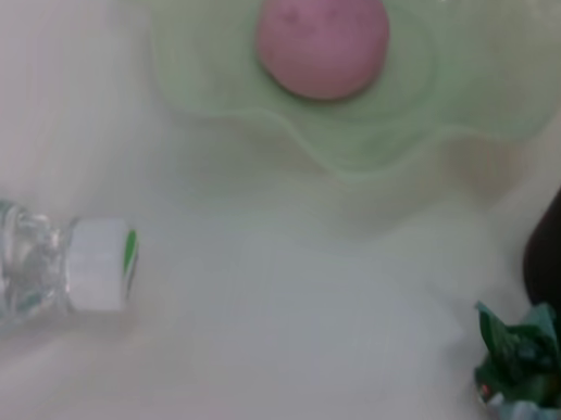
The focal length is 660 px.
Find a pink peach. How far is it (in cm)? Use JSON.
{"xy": [323, 32], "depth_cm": 30.4}
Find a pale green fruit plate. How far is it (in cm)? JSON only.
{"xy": [489, 63], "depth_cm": 34.4}
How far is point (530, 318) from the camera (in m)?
0.239
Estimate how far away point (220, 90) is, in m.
0.329
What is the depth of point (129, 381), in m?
0.243
